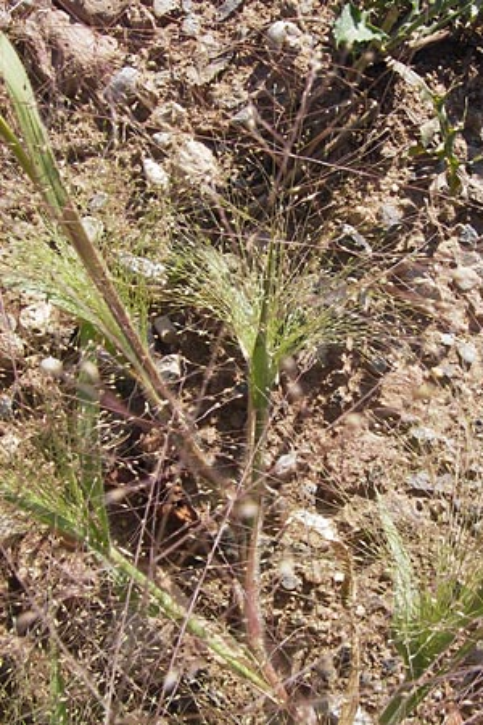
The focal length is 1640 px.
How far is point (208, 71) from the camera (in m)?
1.113
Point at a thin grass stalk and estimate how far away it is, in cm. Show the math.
Pixel: (256, 474)
Endpoints: (272, 242), (279, 696)
Size in pixels = √((279 − 272)² + (696 − 242)²) = 454 px
Real size ≈ 25.5 cm
Depth = focal length × real size ÷ size in pixels = 1640 × 25.5 ÷ 454 = 92.1 cm
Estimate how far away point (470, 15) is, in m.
1.103
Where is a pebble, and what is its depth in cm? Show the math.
Pixel: (195, 163)
Endpoints: (179, 149), (214, 179)
Size in pixels = √((214 − 179)² + (179 − 149)²) = 46 px
Real size ≈ 3.0 cm
Depth = focal length × real size ÷ size in pixels = 1640 × 3.0 ÷ 46 = 107.0 cm
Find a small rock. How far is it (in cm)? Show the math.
Pixel: (144, 266)
Endpoints: (118, 256), (165, 276)
Size in pixels = √((165 − 118)² + (276 − 256)²) = 51 px
Real size ≈ 3.0 cm
Depth = focal length × real size ÷ size in pixels = 1640 × 3.0 ÷ 51 = 96.5 cm
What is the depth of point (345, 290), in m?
1.014
